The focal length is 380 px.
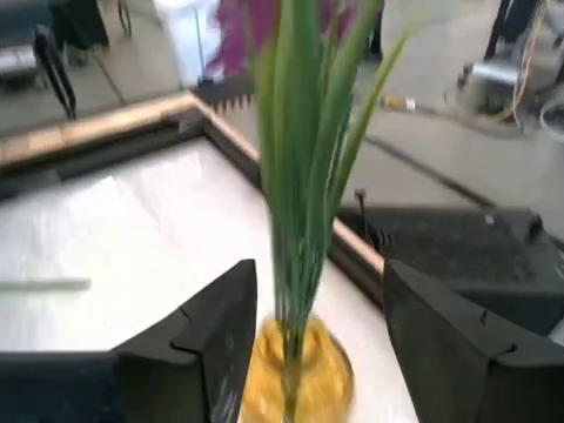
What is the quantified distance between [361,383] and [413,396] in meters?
0.222

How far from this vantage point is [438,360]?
2.89 inches

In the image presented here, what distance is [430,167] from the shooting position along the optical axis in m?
2.114

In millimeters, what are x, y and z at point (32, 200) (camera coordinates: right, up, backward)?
(-316, 14, -476)

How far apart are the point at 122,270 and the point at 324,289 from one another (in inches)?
8.02

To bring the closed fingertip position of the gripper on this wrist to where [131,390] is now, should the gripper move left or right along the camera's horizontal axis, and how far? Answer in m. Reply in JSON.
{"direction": "left", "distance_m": 0.026}

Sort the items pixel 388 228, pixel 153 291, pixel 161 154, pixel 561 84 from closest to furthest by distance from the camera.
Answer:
pixel 153 291, pixel 161 154, pixel 388 228, pixel 561 84

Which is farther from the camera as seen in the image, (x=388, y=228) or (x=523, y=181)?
(x=523, y=181)

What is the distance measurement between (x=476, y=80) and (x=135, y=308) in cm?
333.9

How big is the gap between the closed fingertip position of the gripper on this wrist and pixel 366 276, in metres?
0.257

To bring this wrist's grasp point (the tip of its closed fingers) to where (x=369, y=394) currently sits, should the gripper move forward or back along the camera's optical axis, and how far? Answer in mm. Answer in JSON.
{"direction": "forward", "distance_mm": 171}

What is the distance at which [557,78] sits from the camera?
260.2cm

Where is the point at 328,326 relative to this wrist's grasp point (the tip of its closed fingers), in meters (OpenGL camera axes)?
(0.029, -0.080, -0.217)

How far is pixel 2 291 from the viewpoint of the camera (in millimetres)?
365

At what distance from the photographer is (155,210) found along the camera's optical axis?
453 mm

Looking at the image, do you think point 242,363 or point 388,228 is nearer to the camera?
point 242,363

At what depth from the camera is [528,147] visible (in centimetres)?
223.3

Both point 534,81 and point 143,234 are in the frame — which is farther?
point 534,81

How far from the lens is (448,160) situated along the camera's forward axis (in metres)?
2.166

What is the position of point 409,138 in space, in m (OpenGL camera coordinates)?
(0.806, 0.464, -2.375)

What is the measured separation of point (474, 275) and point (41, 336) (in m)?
0.700

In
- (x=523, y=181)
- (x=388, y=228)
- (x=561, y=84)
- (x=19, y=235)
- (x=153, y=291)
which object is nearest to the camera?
(x=153, y=291)

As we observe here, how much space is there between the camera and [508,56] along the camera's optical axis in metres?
2.934

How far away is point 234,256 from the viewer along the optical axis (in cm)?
39.2

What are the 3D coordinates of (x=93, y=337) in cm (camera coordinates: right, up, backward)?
(-16.3, -10.9, -32.4)

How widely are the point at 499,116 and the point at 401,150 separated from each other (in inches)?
34.66

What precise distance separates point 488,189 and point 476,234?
4.334 feet
